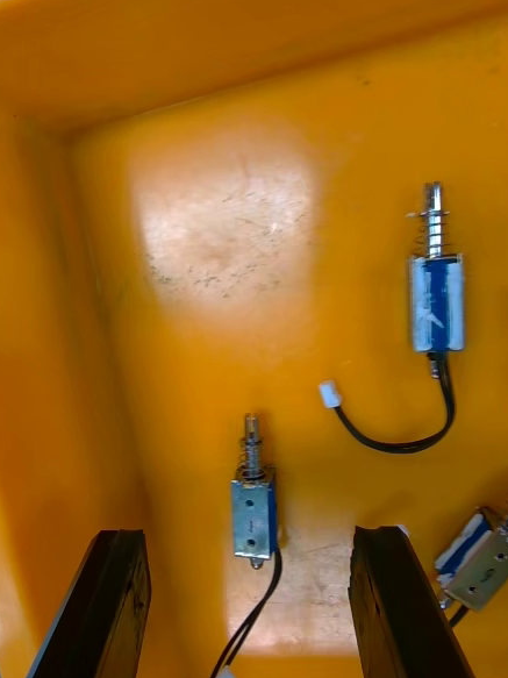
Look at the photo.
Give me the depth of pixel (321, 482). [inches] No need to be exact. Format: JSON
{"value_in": 7}
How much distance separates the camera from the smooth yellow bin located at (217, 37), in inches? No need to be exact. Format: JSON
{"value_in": 5}
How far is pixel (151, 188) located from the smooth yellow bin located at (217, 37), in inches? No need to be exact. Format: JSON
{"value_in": 2}
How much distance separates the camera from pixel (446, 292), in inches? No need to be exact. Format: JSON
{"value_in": 6}
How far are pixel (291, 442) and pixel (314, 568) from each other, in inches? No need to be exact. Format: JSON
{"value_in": 2}
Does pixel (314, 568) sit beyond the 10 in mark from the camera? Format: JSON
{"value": false}
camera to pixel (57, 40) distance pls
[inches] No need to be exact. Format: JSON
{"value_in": 4}
